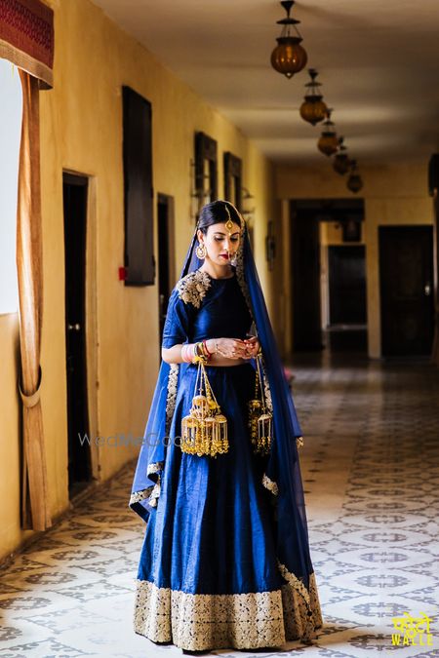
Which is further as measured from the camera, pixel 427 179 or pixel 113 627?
pixel 427 179

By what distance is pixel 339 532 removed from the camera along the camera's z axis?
6.36 meters

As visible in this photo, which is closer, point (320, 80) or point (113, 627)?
point (113, 627)

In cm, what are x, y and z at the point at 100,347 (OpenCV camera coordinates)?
(-85, 13, 789)

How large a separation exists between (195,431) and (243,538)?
46cm

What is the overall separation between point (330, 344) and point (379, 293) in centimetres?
447

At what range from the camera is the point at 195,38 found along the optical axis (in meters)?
9.06

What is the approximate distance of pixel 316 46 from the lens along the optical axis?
9414 millimetres

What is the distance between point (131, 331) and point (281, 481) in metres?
4.67

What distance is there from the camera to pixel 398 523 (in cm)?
655

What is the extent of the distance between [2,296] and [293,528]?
2618mm

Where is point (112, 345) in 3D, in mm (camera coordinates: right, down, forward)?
(-797, 124, 8250)

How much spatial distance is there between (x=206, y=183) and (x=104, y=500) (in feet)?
18.5

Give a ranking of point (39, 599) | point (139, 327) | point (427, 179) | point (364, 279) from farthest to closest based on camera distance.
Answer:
1. point (364, 279)
2. point (427, 179)
3. point (139, 327)
4. point (39, 599)

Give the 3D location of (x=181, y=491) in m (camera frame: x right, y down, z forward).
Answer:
(-0.15, 0.64, 4.37)

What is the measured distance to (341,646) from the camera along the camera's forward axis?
434 centimetres

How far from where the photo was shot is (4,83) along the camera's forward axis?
625cm

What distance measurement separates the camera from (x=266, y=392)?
4449 mm

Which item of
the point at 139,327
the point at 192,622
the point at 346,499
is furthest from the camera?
the point at 139,327

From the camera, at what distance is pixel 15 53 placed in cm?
565

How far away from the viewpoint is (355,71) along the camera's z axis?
1071 centimetres

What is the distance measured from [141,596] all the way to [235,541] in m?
0.49

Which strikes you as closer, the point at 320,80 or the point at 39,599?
the point at 39,599
